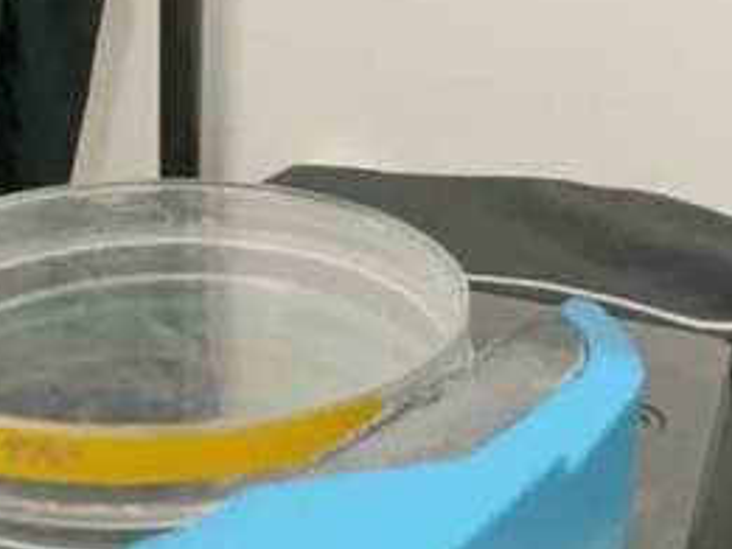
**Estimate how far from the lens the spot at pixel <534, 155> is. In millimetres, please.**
829 millimetres

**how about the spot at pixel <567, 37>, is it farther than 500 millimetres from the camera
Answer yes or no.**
yes

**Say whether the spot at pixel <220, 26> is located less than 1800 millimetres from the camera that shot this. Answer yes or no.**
yes

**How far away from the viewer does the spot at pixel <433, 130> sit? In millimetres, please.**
850 millimetres

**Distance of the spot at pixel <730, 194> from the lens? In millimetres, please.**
789 millimetres

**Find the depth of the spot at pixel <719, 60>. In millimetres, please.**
753 millimetres

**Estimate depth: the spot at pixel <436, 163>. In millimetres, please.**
860 millimetres

